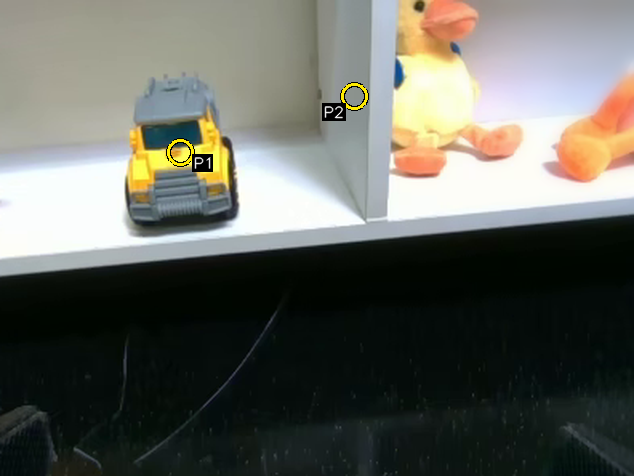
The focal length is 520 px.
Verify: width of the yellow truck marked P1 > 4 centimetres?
Yes.
